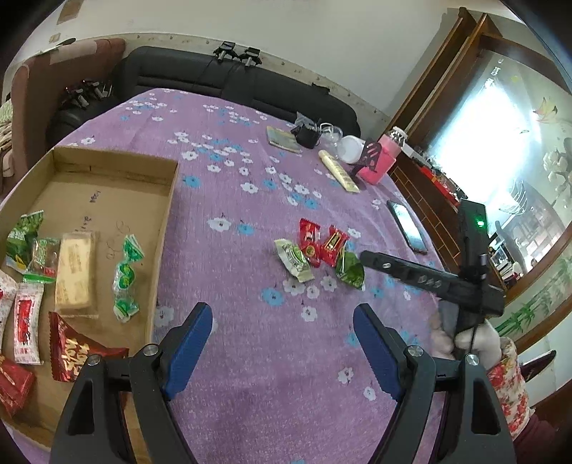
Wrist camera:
(1) Farther one, the surface at (229,412) or the dark green packet at (350,270)?
Solution: dark green packet at (350,270)
(2) Give the depth of the surface at (129,258) relative to the camera. (in cm) Roughly is fine. Leave out the unit.
Solution: 15
(3) Tell me how far into the scene the dark sofa at (232,86) sits, measured from the camera. (in cm) Roughly is fine. Leave out the unit.
Solution: 108
(4) Which one's further back, the black phone at (407,225) or the cardboard box at (107,168)?
Solution: black phone
(5) distance from camera to the pale green packet at (294,256)? (in cm) Roughly is fine. Leave out the unit.
Solution: 25
(6) The surface at (267,153): more than 70 centimeters from the lens or not? (Y/N)
Solution: N
